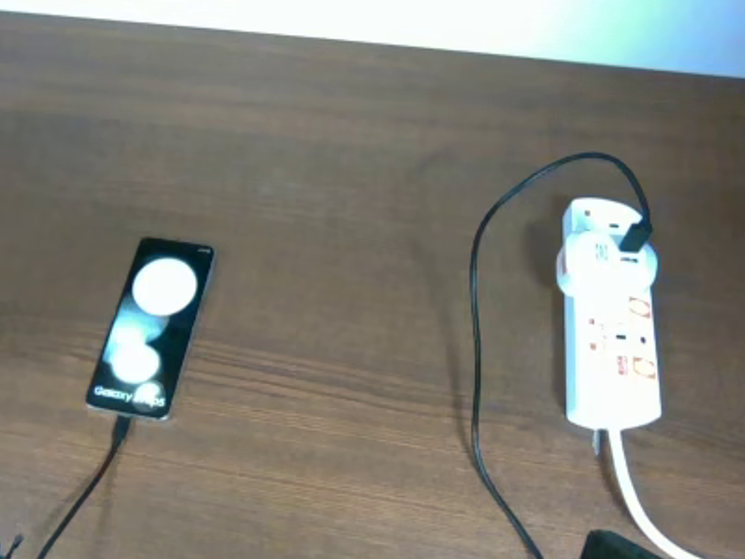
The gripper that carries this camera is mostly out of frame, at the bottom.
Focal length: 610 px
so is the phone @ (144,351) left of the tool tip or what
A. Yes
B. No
A. Yes
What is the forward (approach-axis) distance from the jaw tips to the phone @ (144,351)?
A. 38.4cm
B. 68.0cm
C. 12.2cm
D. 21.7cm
A. 38.4cm
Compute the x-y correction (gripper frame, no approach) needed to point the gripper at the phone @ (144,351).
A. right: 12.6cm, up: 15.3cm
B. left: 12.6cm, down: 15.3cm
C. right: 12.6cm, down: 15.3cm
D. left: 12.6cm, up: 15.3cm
B. left: 12.6cm, down: 15.3cm
